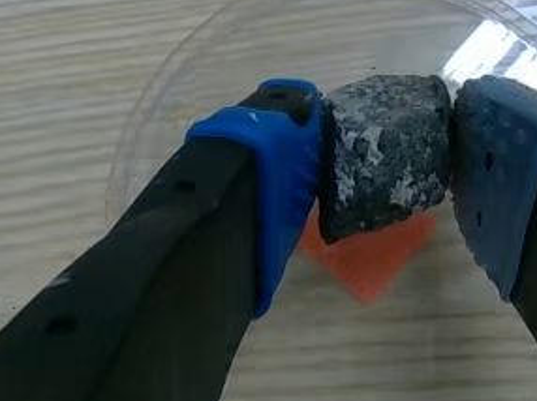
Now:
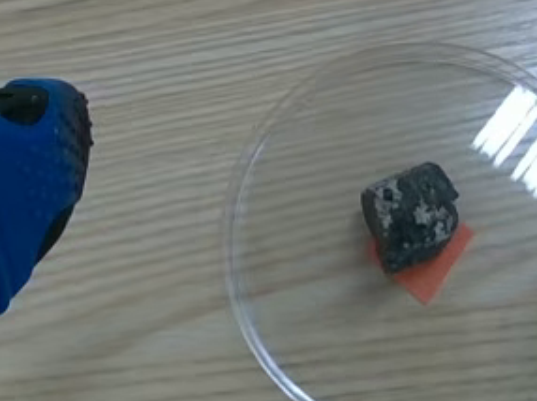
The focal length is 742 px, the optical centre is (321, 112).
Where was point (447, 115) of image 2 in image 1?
[414, 61]
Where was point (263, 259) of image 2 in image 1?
hidden
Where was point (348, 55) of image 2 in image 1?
out of view
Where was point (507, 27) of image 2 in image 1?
out of view
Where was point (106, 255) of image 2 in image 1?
out of view
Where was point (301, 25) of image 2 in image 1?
out of view
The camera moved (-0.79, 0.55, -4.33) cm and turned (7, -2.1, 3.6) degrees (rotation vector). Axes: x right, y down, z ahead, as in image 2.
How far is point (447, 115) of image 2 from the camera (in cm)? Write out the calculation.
In image 1: (414, 61)
Lens distortion: small
Without the rotation = (414, 61) rotated by (-7, 2.1, -3.6) degrees = (441, 145)
Parallax in y = 145 - 115 = 30 px
Pixels from centre = 145 - 112 = 33 px
Depth = (focal length × move down - pixels from centre × move ahead) / parallax = (742 × 0.55 - 33 × (-4.33)) / 30 = (408.1 - (-142.89)) / 30 = 550.99 / 30 = 18.4 cm
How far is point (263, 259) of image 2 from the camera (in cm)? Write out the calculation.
In image 1: hidden, so can't triangulate
Estimated depth ≈ 17.9 cm
